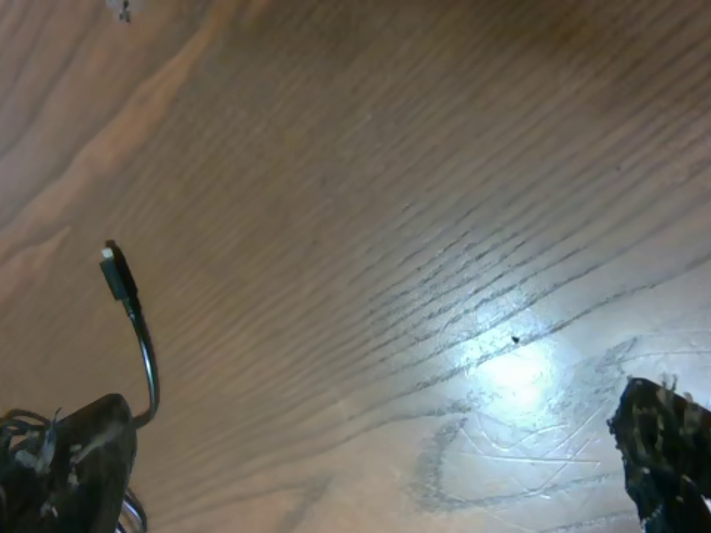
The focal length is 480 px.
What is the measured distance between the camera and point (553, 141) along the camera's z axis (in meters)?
0.164

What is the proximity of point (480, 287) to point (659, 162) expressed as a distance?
7.4cm

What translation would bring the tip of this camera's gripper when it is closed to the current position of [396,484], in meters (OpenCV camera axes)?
(0.019, 0.073, 0.140)

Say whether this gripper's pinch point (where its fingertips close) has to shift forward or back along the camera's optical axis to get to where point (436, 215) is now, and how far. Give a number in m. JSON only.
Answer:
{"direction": "forward", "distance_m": 0.090}

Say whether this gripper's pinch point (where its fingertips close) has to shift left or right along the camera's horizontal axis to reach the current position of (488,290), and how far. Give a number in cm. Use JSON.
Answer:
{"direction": "right", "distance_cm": 5.1}

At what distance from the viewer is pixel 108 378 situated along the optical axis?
0.905 ft

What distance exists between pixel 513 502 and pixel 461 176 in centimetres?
15.0

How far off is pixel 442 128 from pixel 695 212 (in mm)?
89

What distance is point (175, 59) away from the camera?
198 millimetres

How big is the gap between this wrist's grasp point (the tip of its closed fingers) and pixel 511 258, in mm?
111

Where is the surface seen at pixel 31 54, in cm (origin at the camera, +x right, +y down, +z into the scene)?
(-14.8, -9.7, 21.9)

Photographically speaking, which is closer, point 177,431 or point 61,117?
point 61,117

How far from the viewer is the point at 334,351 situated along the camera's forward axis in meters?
0.221

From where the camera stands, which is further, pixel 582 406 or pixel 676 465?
pixel 582 406

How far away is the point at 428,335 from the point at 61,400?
0.238 metres

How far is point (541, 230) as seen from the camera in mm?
175

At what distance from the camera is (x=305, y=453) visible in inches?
9.73

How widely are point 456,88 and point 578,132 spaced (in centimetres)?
4.4

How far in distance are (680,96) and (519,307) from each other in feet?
0.288

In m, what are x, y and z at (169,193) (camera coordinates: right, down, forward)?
(-0.085, -0.034, 0.221)

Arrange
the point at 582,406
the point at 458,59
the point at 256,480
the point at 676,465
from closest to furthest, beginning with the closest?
the point at 676,465, the point at 458,59, the point at 582,406, the point at 256,480

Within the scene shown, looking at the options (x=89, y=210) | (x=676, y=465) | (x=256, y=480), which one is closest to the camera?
(x=676, y=465)

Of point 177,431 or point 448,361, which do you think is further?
point 177,431

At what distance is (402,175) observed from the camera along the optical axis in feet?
0.605

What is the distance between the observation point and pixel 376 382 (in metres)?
0.219

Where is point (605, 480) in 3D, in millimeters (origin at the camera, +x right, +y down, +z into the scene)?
(105, 90, 199)

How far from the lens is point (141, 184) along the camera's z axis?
0.224 metres
